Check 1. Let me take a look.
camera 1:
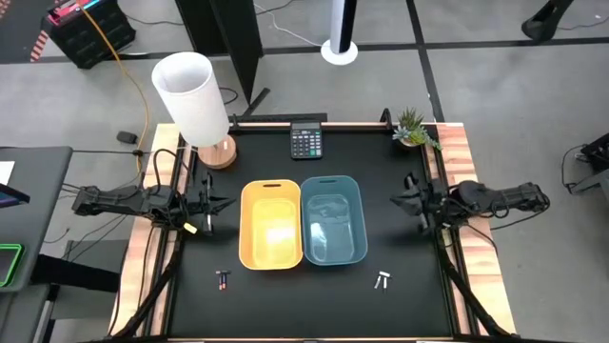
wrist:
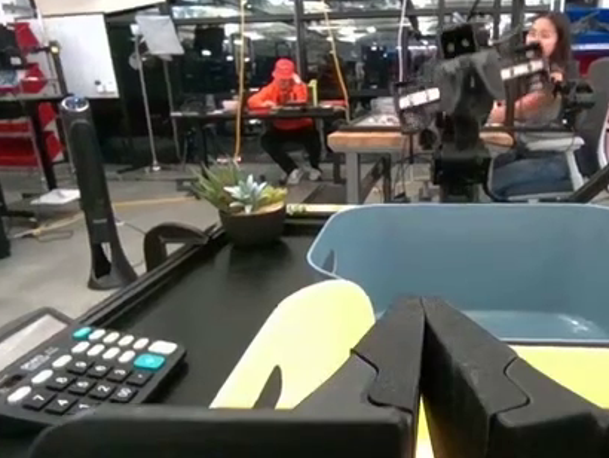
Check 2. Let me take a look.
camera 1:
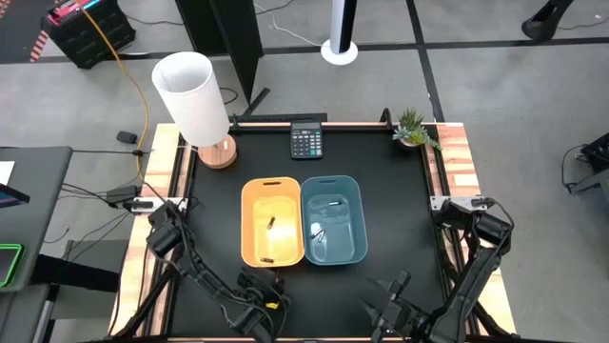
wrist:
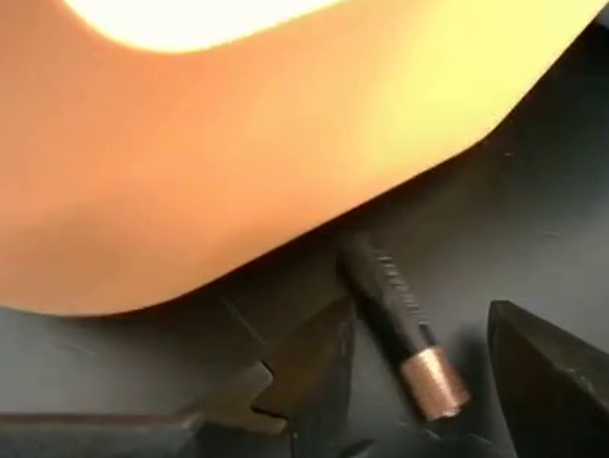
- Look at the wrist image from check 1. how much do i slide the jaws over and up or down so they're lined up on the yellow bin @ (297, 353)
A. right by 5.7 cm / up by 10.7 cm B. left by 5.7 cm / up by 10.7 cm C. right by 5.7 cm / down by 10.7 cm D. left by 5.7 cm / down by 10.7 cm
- D. left by 5.7 cm / down by 10.7 cm
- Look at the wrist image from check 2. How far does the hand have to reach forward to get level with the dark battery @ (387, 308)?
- 1.0 cm
